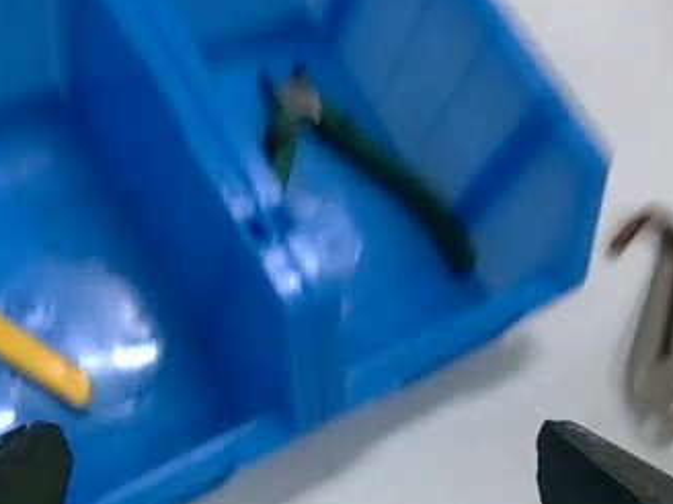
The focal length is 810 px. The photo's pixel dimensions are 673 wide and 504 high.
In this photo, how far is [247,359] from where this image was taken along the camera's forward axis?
328mm

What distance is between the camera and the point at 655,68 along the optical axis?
54.7cm

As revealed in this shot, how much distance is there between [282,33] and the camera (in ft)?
1.534

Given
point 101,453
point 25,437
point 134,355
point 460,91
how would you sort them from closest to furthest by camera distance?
point 25,437 → point 101,453 → point 134,355 → point 460,91

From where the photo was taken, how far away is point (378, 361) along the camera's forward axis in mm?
335

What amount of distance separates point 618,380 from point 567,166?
0.140 meters

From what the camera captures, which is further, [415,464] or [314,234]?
[314,234]

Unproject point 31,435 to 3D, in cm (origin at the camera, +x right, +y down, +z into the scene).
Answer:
(-5.2, 3.1, 13.3)

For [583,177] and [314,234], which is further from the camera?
[314,234]

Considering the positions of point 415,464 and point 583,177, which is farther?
point 415,464

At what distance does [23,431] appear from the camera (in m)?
0.133

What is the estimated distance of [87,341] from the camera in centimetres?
36.0

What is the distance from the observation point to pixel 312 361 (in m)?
0.296

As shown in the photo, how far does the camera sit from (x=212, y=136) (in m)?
0.297

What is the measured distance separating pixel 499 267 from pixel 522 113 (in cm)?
8.5

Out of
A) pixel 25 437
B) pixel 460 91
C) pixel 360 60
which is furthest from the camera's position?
pixel 360 60

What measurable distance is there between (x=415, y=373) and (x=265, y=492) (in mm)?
87

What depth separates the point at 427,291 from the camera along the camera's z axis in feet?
1.378

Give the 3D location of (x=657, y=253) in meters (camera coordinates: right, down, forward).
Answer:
(0.189, 0.001, 0.478)

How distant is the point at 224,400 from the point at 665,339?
24.7 cm

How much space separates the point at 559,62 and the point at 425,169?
145mm

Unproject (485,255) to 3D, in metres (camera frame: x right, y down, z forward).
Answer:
(0.077, 0.002, 0.423)

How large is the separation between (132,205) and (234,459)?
0.471 ft
